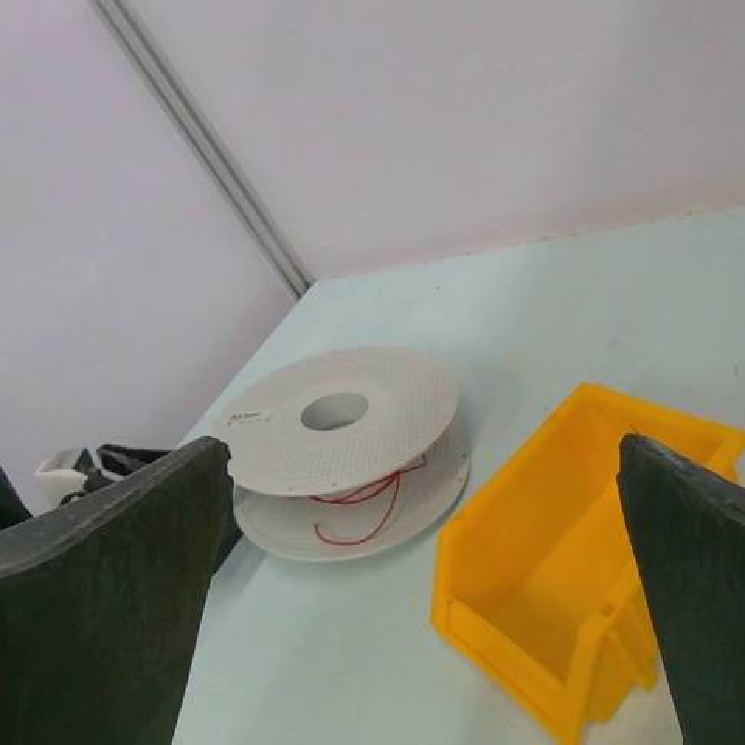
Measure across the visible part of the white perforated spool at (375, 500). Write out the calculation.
True size ≈ 18.5 cm
Edge pixels: (247, 537), (468, 474)
Size in the image = sqrt((468 - 247)^2 + (537 - 474)^2) = 230 px
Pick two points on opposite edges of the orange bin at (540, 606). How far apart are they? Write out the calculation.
True size ≈ 18.3 cm
Edge pixels: (512, 695), (632, 397)
Size in the image = sqrt((632 - 512)^2 + (695 - 397)^2) = 321 px
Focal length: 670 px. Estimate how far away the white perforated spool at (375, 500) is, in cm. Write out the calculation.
Depth = focal length * true size / size in the image = 670 * 18.5 / 230 = 53.9 cm
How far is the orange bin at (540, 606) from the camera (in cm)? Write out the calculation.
Depth = focal length * true size / size in the image = 670 * 18.3 / 321 = 38.2 cm
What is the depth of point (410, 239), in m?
0.904
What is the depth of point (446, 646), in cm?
42.9
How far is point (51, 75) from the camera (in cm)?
77.9
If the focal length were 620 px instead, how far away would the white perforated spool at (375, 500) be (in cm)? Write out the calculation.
Depth = focal length * true size / size in the image = 620 * 18.5 / 230 = 49.9 cm
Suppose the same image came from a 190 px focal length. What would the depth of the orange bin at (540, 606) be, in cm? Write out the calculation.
Depth = focal length * true size / size in the image = 190 * 18.3 / 321 = 10.8 cm
